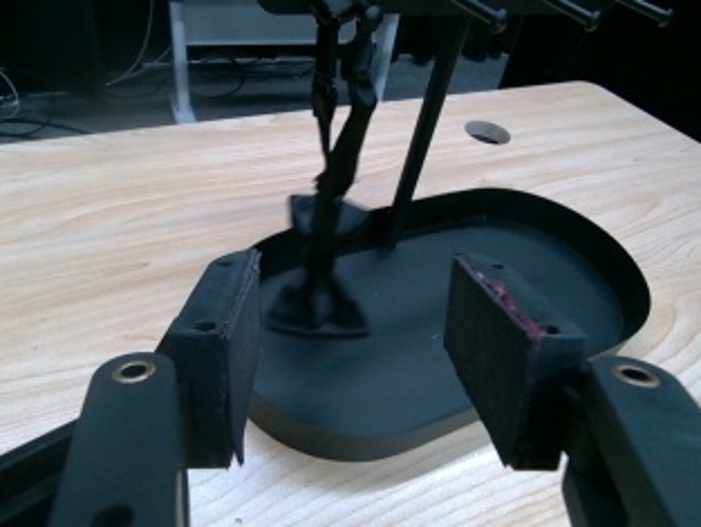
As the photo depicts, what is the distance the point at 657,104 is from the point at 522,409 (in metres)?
1.250

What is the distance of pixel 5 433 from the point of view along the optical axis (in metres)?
0.224

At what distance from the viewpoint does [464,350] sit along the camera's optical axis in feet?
0.319

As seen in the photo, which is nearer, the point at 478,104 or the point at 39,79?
the point at 478,104

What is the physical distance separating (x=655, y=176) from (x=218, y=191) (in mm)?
439

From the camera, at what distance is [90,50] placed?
1.240 metres

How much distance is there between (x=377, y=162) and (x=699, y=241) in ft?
0.946

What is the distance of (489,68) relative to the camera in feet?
7.802

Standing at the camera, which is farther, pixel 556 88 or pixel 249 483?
pixel 556 88

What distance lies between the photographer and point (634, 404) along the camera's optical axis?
6.4cm

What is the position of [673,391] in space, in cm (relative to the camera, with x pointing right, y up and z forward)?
(4.2, -1.7, 6.7)

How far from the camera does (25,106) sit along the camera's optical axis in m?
1.479

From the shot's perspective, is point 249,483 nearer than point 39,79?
Yes

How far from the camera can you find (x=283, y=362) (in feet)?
0.925

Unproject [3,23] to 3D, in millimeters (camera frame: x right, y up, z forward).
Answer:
(-1011, 699, 1324)

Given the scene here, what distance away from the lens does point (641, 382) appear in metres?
0.069

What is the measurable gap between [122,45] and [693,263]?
1.787 metres

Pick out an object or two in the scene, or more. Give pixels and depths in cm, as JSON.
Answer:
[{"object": "black T-shaped rack", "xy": [428, 117], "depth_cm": 29.0}, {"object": "black oval tray", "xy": [549, 272], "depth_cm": 38.0}]
